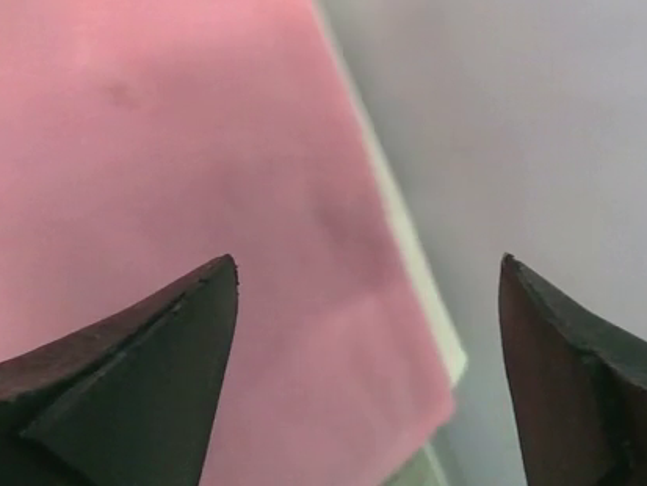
| sensor-to-spot at pixel (x=461, y=297) distance | 0.27 m. |
| distance from camera to the spot at pixel (x=350, y=330) | 0.23 m. |
| measured depth of the spot at pixel (x=464, y=57) | 0.21 m. |
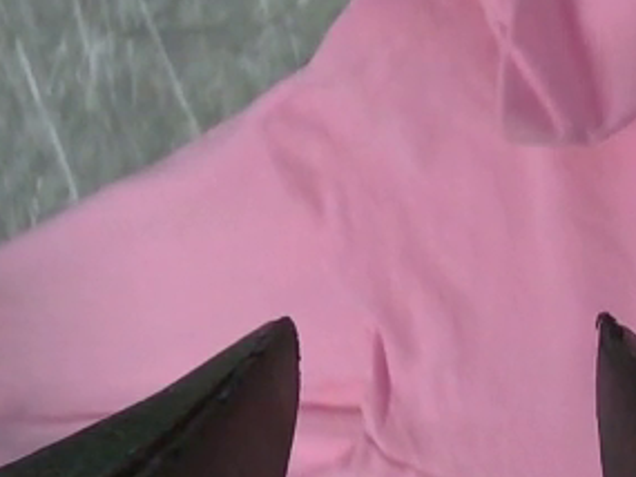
| sensor-to-spot at pixel (x=407, y=252) distance | 0.25 m. |
| distance from camera to the spot at pixel (x=130, y=179) | 0.36 m. |
| measured depth of the spot at pixel (x=219, y=366) | 0.12 m. |
